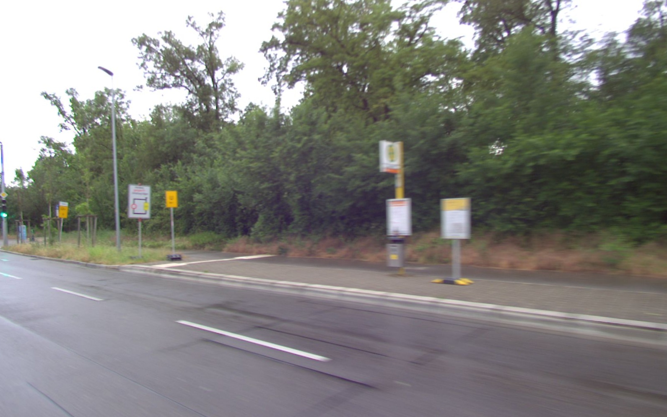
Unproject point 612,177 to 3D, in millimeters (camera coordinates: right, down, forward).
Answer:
(7637, -827, 12040)

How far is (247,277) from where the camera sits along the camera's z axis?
10528mm

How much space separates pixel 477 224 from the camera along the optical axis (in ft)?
49.1

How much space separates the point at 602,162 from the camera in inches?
471

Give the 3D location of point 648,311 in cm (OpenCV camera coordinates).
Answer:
(436, 140, 606)

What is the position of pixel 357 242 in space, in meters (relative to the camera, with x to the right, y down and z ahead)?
(0.97, 1.38, 17.43)

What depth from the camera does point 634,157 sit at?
11977 millimetres

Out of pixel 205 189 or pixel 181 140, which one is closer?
pixel 205 189

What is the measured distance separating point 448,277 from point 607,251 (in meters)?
4.45

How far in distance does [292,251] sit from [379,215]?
3801mm

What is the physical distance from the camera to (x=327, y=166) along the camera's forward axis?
62.9 feet

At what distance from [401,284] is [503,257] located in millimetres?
5213

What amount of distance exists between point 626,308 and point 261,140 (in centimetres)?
1339

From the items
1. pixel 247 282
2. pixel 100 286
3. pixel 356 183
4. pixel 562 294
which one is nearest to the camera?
pixel 562 294

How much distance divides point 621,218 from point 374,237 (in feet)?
24.8

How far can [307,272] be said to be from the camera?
11.5 metres

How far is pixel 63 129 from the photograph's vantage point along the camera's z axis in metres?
72.1

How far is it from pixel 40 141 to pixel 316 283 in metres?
71.4

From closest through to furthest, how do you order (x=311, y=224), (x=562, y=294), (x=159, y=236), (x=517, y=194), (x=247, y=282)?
(x=562, y=294) → (x=247, y=282) → (x=517, y=194) → (x=311, y=224) → (x=159, y=236)

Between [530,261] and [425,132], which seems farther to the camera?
[425,132]

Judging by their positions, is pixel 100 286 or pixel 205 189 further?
pixel 205 189

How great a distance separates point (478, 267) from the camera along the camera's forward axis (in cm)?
1225

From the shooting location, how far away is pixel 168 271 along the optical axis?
12521 mm
